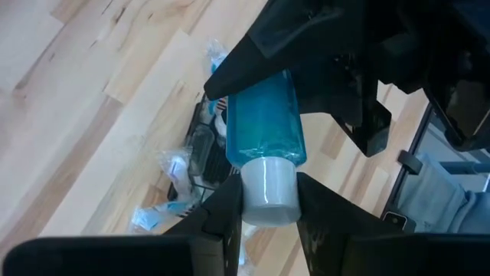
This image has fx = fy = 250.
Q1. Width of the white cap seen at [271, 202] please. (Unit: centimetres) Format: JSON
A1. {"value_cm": 2}

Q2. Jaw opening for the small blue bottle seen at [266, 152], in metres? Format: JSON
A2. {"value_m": 0.03}

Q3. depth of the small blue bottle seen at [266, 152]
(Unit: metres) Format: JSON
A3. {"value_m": 0.10}

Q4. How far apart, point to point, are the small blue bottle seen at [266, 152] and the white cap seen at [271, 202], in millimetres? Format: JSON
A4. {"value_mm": 21}

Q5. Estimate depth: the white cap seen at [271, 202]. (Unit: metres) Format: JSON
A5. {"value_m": 0.08}

